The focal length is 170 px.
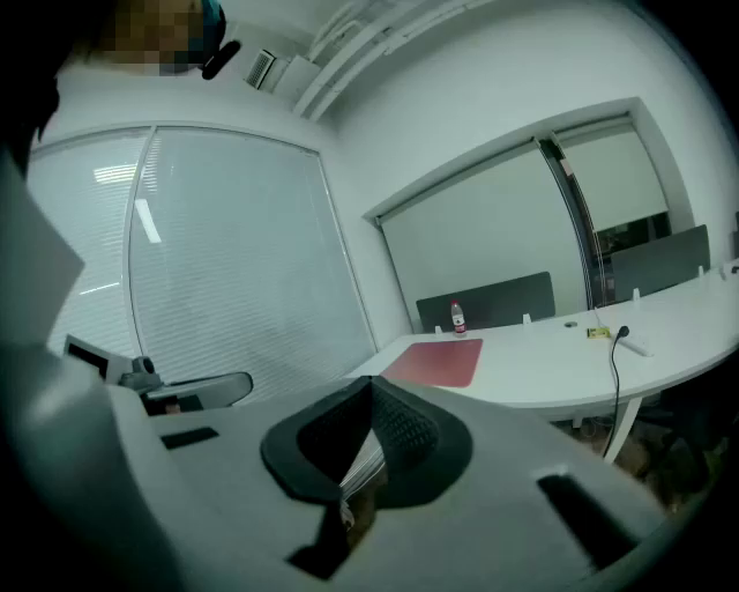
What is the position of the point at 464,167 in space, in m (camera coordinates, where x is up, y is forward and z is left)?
(0.817, 0.934, -0.625)

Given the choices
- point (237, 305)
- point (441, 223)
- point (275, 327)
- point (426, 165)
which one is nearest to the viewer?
point (237, 305)

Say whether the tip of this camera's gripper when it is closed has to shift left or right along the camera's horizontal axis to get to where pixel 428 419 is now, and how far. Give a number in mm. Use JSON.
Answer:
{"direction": "right", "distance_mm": 30}

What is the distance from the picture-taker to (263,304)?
772 millimetres

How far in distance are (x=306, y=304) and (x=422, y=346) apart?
72.6cm

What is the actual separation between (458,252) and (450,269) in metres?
0.134

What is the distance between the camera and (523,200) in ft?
2.531

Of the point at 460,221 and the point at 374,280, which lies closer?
the point at 460,221

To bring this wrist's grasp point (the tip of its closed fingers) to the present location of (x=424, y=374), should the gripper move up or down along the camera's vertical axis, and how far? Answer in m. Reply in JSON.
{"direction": "down", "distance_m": 0.319}

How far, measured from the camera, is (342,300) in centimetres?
111.3

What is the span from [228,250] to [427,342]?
1.223m

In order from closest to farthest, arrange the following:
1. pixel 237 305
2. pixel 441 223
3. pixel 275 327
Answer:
pixel 237 305 → pixel 275 327 → pixel 441 223

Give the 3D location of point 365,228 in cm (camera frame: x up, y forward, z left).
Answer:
(51.3, 140.1, 4.4)

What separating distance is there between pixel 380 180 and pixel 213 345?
1.463 meters

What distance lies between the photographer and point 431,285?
1.281m

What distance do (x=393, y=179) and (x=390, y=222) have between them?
0.355 meters

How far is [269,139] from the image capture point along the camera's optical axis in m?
0.922

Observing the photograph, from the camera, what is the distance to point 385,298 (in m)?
1.358

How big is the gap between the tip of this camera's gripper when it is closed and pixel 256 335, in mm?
816

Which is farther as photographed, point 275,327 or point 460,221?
point 460,221

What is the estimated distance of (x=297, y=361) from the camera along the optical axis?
32.17 inches

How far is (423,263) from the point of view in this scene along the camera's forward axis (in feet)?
4.255

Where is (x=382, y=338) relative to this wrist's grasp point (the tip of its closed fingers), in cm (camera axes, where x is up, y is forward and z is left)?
(-29.7, 113.4, -9.5)

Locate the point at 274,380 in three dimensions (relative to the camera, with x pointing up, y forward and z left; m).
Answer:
(-0.430, 0.710, 0.457)

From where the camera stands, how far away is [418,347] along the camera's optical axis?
1.024m

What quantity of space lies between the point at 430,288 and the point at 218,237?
4.484 feet
